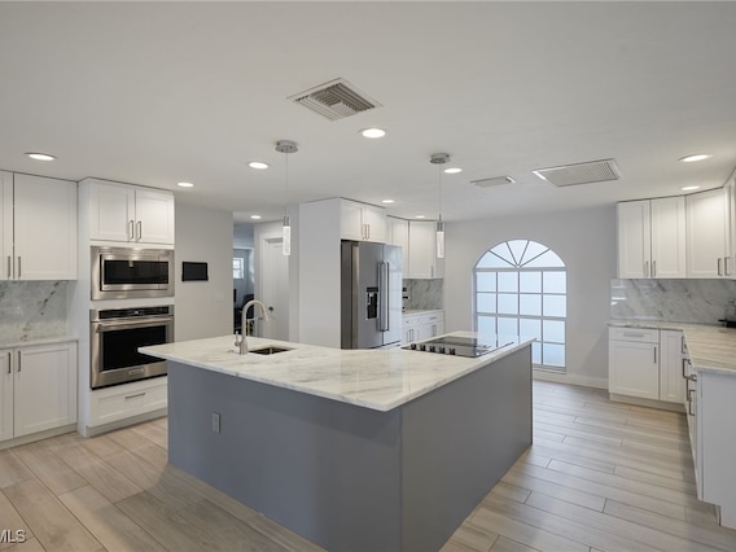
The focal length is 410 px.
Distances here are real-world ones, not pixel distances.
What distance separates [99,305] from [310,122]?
2.70 meters

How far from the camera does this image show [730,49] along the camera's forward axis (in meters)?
1.67

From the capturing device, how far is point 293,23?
4.66ft

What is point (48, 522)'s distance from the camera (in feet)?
7.66

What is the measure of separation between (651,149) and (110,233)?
4.38 m

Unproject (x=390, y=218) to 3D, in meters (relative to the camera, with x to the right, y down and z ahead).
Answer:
(0.31, -0.81, 5.84)

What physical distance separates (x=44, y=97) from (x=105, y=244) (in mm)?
1986

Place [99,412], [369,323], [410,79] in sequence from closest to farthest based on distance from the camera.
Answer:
[410,79] → [99,412] → [369,323]

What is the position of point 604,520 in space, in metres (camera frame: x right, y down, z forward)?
(1.38, 1.43, 2.49)

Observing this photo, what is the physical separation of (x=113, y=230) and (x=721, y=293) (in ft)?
20.6

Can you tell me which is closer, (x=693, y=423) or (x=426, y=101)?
(x=426, y=101)

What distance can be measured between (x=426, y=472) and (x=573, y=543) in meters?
0.93

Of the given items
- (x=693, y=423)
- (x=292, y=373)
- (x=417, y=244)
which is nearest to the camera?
(x=292, y=373)

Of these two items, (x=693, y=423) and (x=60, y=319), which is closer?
(x=693, y=423)

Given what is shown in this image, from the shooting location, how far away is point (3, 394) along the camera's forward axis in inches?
130

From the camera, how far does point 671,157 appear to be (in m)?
3.12

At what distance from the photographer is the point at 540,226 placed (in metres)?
5.90

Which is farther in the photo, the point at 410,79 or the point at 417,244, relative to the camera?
the point at 417,244

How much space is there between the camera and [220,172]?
3.43 meters

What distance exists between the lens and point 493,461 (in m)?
2.85

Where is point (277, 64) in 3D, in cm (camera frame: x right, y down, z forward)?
(-37, -87, 169)

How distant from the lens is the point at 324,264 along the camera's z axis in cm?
460

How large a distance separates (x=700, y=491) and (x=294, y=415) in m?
2.44
